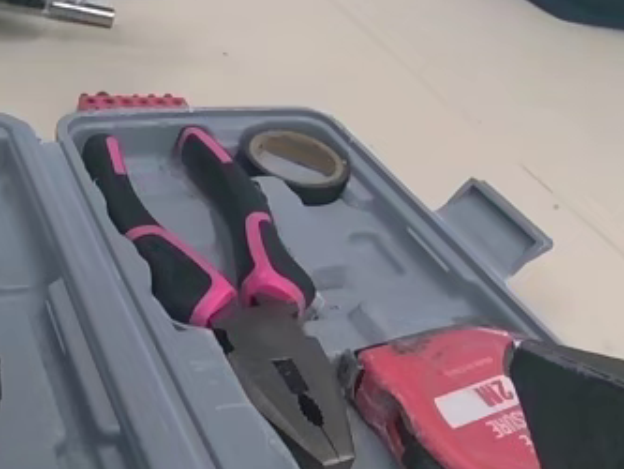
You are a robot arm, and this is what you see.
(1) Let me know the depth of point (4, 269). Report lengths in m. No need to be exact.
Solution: around 0.21 m
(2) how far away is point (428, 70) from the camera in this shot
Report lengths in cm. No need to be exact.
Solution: around 48 cm
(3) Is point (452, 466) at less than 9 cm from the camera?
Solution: no
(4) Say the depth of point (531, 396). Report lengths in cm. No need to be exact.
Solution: around 10 cm
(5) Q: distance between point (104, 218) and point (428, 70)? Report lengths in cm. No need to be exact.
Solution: around 30 cm
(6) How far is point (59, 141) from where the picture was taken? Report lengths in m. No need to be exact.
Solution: around 0.26 m
